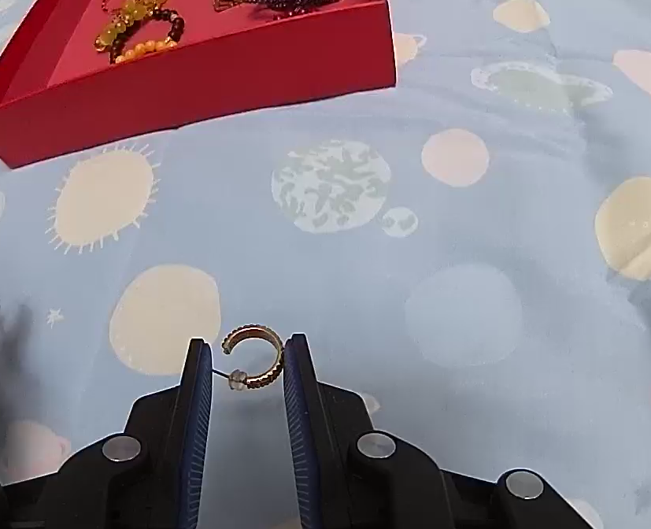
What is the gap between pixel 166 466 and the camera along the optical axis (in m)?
0.076

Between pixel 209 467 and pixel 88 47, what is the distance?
31.2 centimetres

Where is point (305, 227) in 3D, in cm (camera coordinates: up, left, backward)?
(1.5, 0.8, -19.9)

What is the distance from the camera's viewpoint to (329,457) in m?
0.081

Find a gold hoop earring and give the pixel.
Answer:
[257,362]

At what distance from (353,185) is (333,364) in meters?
0.077

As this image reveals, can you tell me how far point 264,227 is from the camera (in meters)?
0.202

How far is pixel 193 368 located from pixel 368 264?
95mm

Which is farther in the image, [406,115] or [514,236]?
[406,115]

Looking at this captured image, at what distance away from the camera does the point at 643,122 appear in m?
0.192

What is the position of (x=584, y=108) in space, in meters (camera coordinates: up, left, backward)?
(0.071, -0.127, -0.203)

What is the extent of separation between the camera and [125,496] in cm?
6.9

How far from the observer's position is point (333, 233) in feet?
0.640

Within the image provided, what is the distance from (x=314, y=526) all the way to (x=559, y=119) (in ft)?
0.667

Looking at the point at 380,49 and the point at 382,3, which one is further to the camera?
the point at 380,49

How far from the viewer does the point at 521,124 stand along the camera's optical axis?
0.672 ft

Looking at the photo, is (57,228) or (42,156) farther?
(42,156)

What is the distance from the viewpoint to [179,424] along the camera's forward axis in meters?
0.086
